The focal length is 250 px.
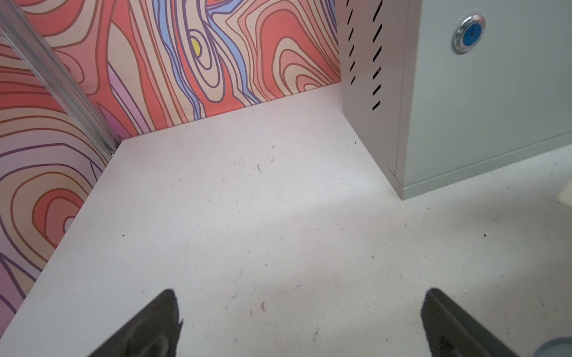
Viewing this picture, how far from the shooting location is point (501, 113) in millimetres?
249

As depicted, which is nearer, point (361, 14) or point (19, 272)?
point (361, 14)

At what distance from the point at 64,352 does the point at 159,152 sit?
0.317 meters

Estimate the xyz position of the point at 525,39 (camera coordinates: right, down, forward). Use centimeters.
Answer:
(20.9, -11.3, 20.0)

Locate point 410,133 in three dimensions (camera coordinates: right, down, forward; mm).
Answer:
(124, -42, 242)

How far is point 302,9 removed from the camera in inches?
19.33

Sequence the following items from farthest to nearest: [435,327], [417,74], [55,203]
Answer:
[55,203], [417,74], [435,327]

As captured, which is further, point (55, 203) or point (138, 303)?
point (55, 203)

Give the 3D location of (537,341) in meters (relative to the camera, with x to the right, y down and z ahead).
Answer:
(0.197, 0.119, 0.193)

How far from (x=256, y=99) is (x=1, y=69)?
429 mm

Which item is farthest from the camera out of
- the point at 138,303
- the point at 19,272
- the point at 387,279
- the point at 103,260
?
the point at 19,272

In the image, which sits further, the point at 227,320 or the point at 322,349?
the point at 227,320

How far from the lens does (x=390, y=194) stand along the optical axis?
31.7 cm

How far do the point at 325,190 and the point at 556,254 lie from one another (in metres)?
0.239

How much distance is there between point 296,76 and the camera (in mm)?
571

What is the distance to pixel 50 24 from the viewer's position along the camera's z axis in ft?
1.545

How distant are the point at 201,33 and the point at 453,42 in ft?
1.538

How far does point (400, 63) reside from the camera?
218 millimetres

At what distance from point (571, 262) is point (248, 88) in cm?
56.7

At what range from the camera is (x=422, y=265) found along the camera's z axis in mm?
251

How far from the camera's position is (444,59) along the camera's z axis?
197 mm

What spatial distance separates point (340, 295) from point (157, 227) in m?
0.269

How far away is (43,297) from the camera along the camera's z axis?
342mm
